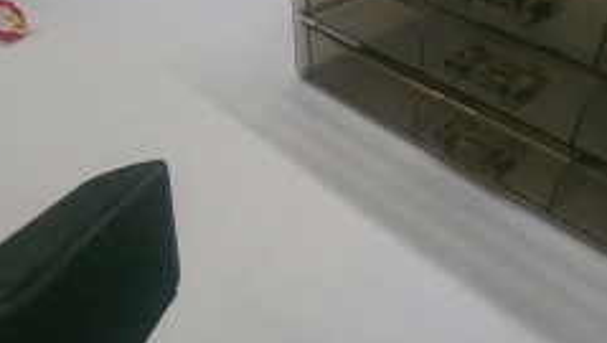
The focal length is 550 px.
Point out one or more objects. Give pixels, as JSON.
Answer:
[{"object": "smoky transparent drawer box", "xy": [598, 57]}]

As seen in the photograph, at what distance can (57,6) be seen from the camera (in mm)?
379

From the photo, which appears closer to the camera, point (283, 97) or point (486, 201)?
point (486, 201)

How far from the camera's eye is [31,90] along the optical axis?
0.997ft

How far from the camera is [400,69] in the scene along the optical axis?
0.24 m

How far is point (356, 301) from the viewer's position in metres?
0.19

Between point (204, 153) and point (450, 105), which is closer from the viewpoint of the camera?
point (450, 105)

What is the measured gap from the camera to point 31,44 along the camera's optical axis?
34.2 cm

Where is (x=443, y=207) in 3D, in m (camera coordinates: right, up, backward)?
(0.058, -0.015, -0.221)

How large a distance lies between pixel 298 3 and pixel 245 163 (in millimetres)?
85

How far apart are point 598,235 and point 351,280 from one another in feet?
0.31

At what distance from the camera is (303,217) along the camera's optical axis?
223 mm

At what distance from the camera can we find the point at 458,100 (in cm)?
21.6

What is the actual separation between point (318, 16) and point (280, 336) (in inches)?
5.97

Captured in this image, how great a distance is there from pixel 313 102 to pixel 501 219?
0.11m

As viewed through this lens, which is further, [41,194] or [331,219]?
[41,194]

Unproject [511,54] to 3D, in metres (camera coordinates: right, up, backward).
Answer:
(0.074, 0.042, -0.187)

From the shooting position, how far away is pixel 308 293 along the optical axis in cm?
19.6
